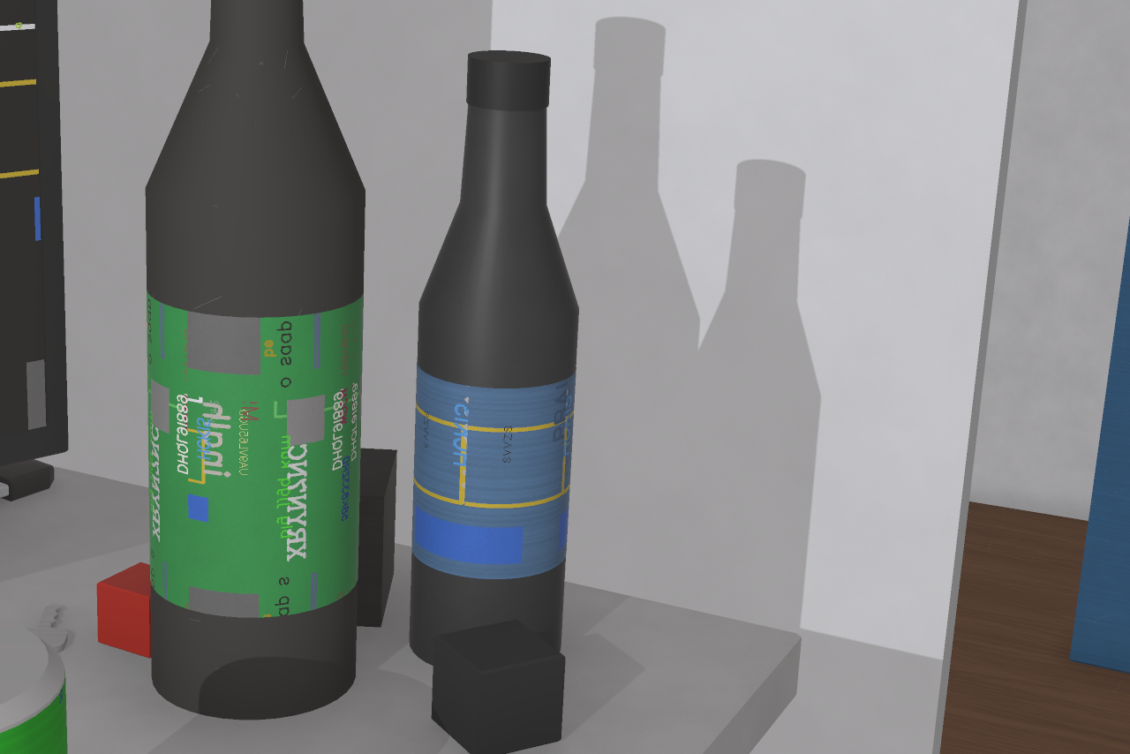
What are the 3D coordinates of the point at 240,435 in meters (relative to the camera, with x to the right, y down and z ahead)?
(-0.111, 0.020, 0.689)

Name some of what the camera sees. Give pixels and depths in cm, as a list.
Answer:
- block (498, 688): 69.5 cm

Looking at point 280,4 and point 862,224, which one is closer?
point 280,4

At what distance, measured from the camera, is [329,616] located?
2.379 feet

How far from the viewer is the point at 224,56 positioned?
673 millimetres

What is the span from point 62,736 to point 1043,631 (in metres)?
2.16

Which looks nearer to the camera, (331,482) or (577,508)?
(331,482)

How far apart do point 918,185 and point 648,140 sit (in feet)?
0.47

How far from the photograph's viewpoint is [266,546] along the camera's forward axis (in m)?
0.70

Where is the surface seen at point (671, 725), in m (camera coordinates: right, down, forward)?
(0.039, 0.127, 0.733)

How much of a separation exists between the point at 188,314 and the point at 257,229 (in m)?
0.04

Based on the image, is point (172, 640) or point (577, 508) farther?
point (577, 508)

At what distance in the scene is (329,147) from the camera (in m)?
0.68

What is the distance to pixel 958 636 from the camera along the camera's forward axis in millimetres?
2505

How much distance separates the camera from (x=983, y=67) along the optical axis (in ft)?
3.17

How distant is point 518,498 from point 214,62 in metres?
0.19

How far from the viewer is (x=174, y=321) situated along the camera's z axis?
0.69 meters

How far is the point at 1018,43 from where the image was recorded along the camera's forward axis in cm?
96.7
